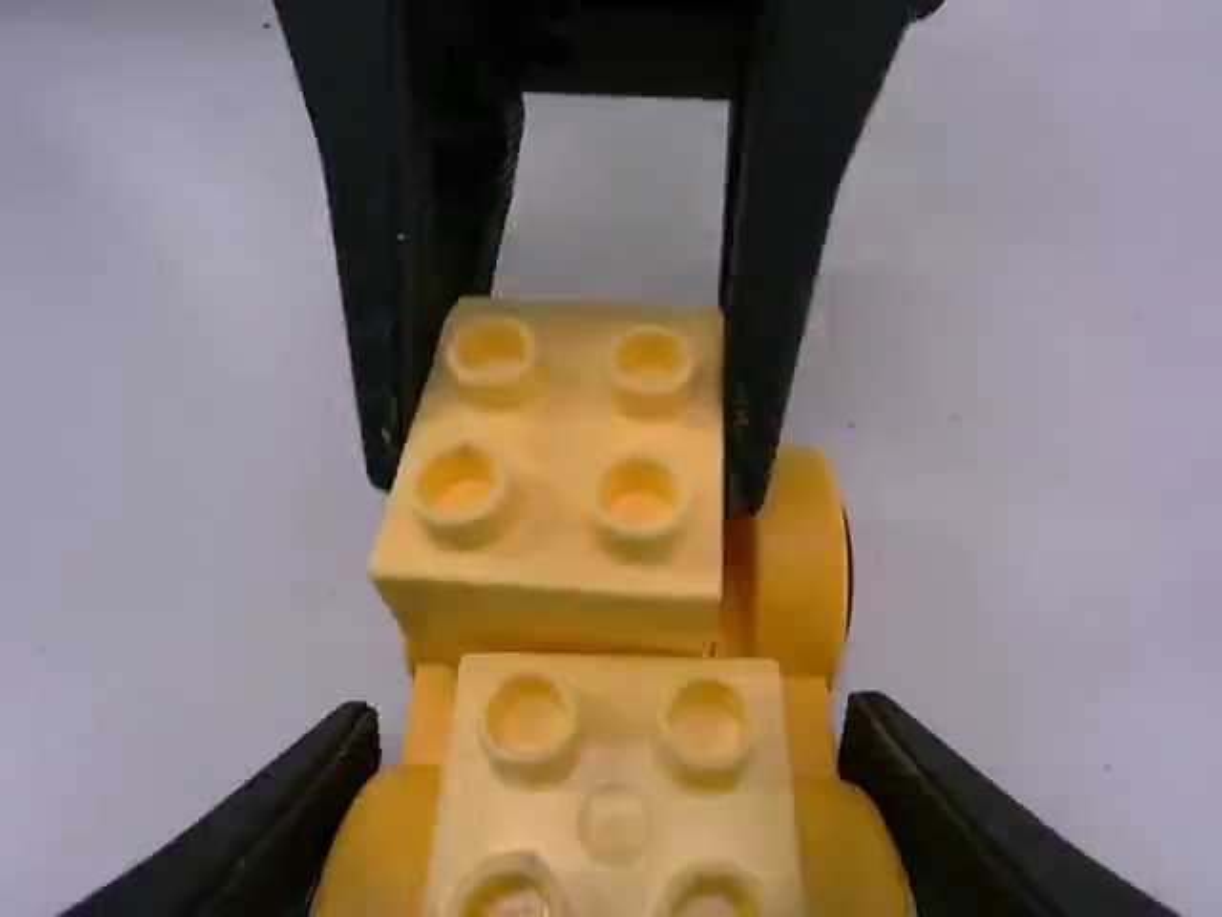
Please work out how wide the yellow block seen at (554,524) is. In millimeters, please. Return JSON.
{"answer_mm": 32}
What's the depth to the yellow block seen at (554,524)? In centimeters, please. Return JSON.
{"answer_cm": 7.2}
